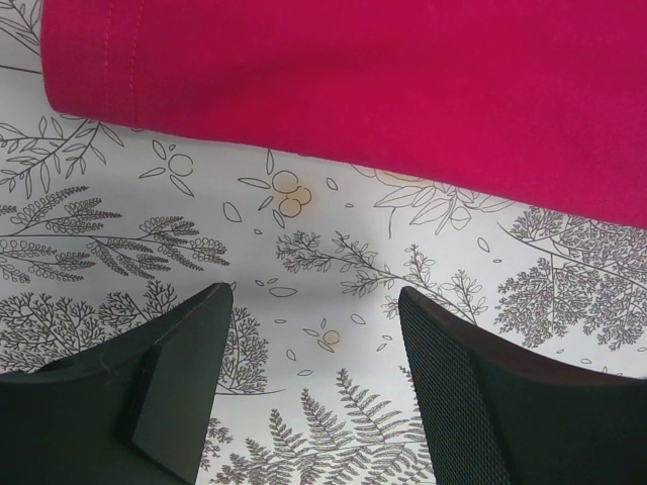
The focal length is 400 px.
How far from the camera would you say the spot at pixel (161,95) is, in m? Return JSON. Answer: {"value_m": 0.116}
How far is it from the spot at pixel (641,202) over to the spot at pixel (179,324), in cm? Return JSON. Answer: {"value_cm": 18.8}
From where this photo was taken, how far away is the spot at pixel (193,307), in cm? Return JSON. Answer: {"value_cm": 11.5}
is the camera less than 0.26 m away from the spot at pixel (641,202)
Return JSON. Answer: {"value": true}
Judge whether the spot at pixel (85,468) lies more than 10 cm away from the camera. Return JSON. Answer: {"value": false}
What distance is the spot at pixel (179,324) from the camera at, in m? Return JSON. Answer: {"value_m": 0.101}
